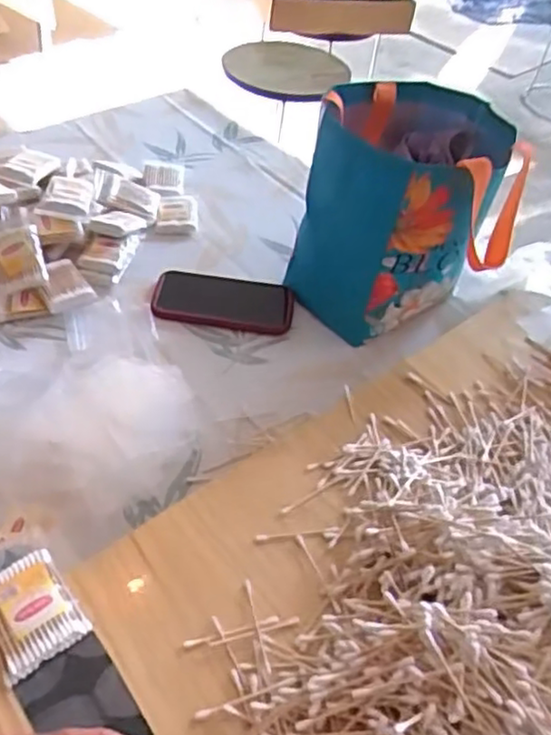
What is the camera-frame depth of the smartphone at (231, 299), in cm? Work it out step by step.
Edge pixels: (152, 293), (293, 313)
Actual size across the line of sight ≈ 17.6 cm
Size in the image = √((293 − 152)² + (313 − 293)²) = 142 px
Focal length ≈ 680 px
Distance = focal length × actual size ÷ size in the image = 680 × 17.6 ÷ 142 = 84.3 cm
